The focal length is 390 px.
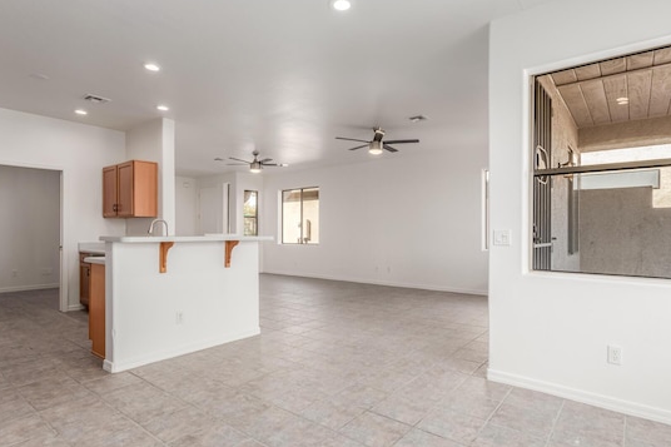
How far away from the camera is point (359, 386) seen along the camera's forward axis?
9.45 feet

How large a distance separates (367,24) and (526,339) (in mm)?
2684

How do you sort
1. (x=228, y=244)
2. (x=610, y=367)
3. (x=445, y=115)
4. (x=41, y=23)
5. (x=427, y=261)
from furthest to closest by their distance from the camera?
(x=427, y=261) > (x=445, y=115) > (x=228, y=244) > (x=41, y=23) > (x=610, y=367)

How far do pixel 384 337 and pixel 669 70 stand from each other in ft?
11.4

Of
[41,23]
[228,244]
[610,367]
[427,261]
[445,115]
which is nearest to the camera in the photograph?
[610,367]

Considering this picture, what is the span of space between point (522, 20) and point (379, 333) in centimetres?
326

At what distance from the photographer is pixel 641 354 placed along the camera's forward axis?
2.36 meters

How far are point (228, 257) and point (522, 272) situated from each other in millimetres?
2806

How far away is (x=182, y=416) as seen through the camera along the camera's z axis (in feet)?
7.92

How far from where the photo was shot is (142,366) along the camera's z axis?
11.0 feet

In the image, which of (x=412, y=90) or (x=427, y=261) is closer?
(x=412, y=90)

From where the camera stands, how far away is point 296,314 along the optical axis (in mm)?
5394

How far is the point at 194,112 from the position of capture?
17.0 feet

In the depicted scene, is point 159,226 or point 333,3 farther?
point 159,226

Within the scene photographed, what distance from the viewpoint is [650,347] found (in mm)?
2334

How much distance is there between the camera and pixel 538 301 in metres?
2.73

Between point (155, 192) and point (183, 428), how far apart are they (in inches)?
156

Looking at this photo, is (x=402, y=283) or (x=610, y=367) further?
(x=402, y=283)

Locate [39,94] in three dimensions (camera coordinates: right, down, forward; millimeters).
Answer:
(-3399, -1475, 4566)

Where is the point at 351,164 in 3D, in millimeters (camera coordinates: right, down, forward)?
(369, -1359, 9045)

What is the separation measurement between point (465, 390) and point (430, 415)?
1.69ft

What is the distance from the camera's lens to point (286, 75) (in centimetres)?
406

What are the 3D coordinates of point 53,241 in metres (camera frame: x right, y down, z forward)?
(-5.95, 0.38, 8.28)
